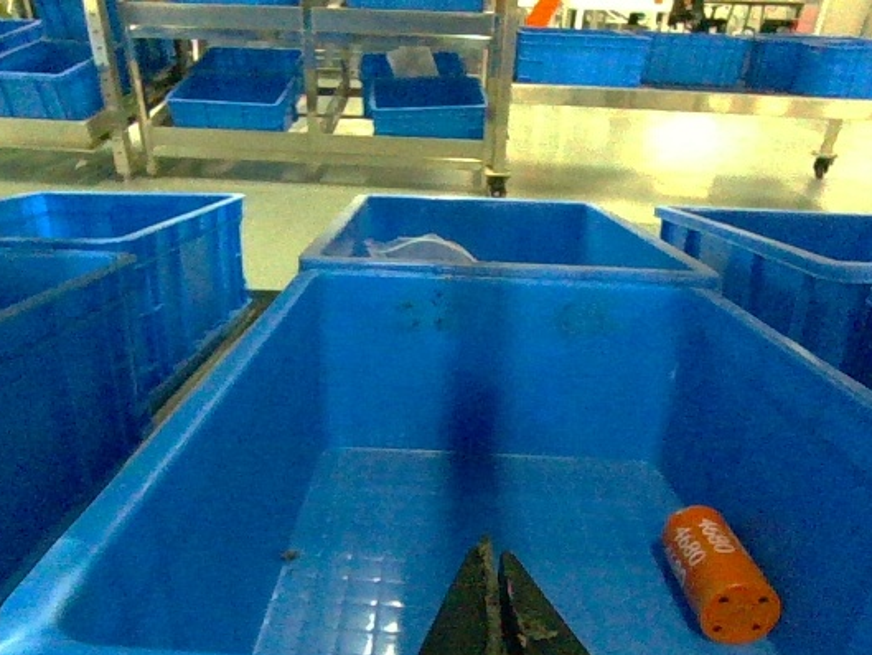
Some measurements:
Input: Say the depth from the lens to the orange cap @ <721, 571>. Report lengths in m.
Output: Close to 0.380 metres.
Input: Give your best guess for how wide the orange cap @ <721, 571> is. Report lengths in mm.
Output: I'd put it at 44 millimetres.
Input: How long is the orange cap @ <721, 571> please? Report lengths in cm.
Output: About 8.8 centimetres, I think.
